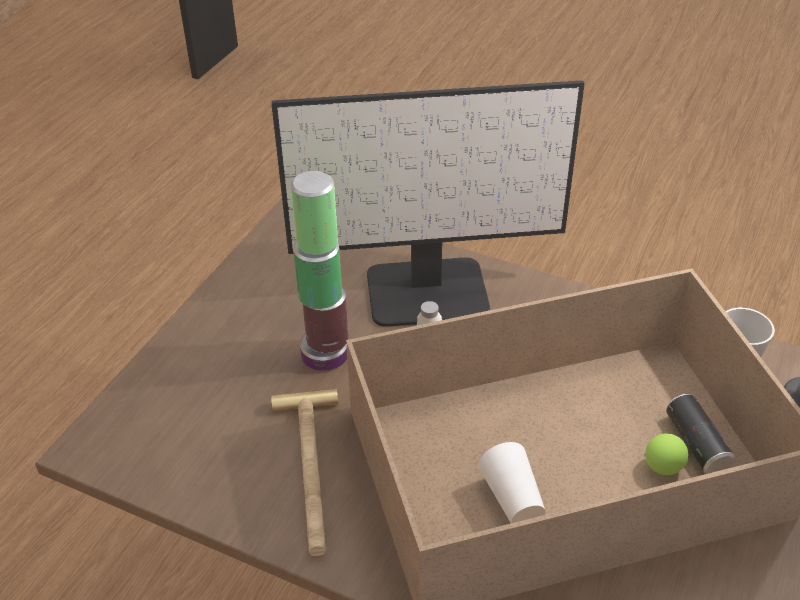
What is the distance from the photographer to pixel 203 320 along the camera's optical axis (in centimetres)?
184.9

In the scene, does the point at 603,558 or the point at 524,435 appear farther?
the point at 524,435

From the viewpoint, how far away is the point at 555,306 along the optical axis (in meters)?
1.640

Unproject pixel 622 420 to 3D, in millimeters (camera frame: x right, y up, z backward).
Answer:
(369, -200, -1657)

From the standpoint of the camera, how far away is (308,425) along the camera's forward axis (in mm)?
1627

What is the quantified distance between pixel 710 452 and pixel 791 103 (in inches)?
105.21

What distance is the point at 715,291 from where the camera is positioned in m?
3.036

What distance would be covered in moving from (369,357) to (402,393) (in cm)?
11.6

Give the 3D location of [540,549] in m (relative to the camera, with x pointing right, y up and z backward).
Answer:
(0.192, -0.340, -1.363)

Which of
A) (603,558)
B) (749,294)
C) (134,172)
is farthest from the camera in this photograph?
(134,172)

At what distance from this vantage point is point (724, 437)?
1628 mm

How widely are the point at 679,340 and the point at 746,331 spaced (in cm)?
11.3

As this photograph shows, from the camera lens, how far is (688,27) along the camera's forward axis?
13.992 ft

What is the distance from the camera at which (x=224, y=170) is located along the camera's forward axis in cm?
352.8

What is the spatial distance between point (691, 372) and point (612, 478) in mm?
284

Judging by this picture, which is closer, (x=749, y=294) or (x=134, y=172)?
(x=749, y=294)

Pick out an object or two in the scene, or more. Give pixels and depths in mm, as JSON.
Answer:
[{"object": "can", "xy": [314, 212], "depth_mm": 1524}]

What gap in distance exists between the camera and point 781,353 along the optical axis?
1.771 meters
